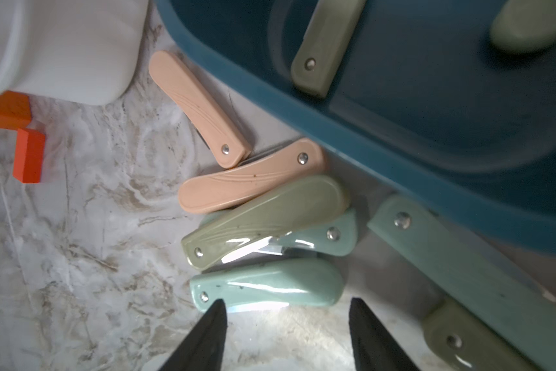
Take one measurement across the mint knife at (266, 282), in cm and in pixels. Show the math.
True size ≈ 2.3 cm
Edges: (265, 263), (268, 307)
Apparent size = √((268 - 265)² + (307 - 263)²) = 44 px
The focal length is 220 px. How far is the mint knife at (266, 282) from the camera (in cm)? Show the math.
Depth = focal length · true size / apparent size = 220 · 2.3 / 44 = 11.5 cm
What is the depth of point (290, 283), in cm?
11.2
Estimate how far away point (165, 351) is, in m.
0.163
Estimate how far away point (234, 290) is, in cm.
12.6
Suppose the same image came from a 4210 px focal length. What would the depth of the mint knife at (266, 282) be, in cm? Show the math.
Depth = focal length · true size / apparent size = 4210 · 2.3 / 44 = 220.1 cm
